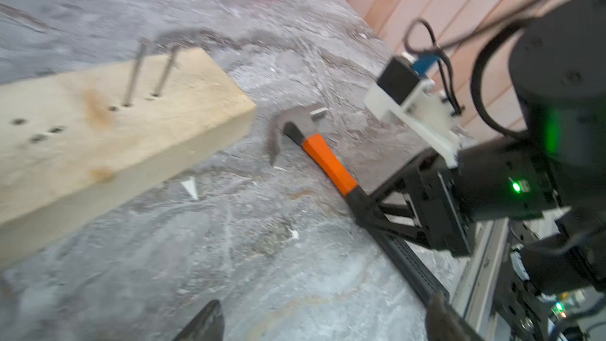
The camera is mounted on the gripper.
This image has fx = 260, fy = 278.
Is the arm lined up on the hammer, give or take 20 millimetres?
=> No
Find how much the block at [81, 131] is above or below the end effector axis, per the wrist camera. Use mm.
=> 31 millimetres up
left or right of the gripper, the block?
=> Left
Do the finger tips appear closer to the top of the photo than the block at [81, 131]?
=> No
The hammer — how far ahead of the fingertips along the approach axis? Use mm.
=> 186 millimetres
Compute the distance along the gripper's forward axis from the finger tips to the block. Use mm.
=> 85 millimetres
